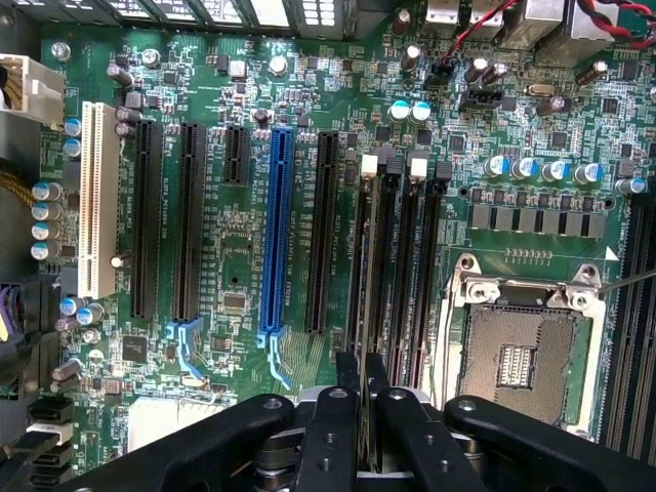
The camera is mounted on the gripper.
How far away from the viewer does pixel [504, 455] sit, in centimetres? around 9.2 cm
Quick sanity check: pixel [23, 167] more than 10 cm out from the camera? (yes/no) yes
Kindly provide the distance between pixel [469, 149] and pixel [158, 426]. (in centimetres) around 19.6 cm
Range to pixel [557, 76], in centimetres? around 17.9 cm
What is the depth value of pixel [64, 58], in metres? around 0.183 m
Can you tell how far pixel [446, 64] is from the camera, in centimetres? around 16.1 cm
